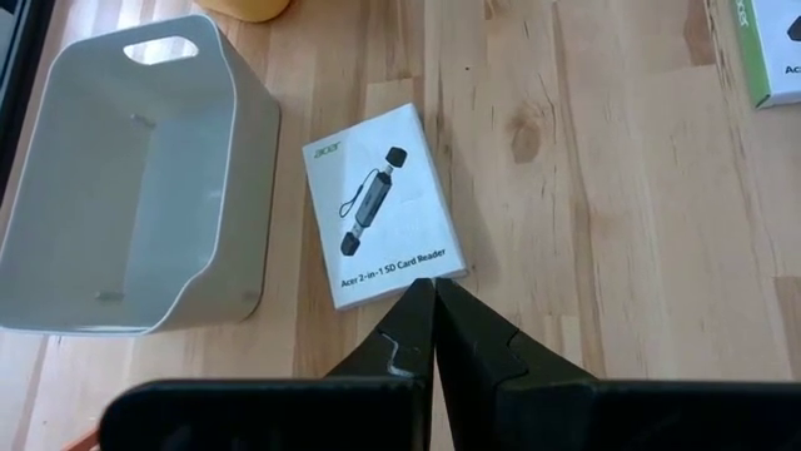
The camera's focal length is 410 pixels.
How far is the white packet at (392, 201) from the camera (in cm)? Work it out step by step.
Physical size ≈ 8.3 cm
Edge pixels: (318, 223), (440, 187)
Size in the image = sqrt((440 - 318)^2 + (223 - 187)^2) = 127 px
Distance = focal length * physical size / size in the image = 410 * 8.3 / 127 = 26.8 cm
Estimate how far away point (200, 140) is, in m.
0.33
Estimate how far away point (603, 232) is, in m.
0.23
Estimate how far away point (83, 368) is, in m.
0.31
